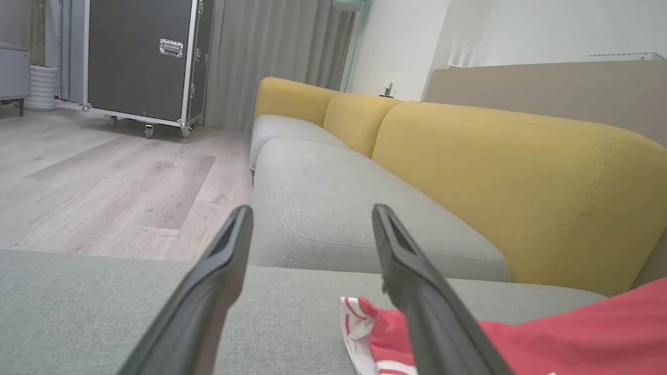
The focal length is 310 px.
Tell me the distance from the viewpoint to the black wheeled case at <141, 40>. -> ~204.6 cm
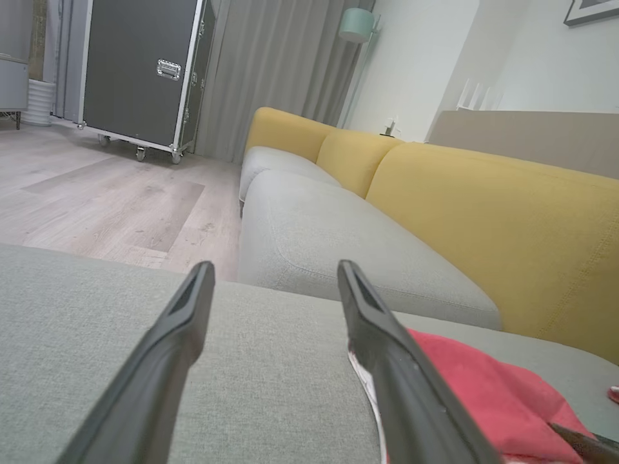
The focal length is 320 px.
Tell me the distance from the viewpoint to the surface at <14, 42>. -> ~225.9 cm
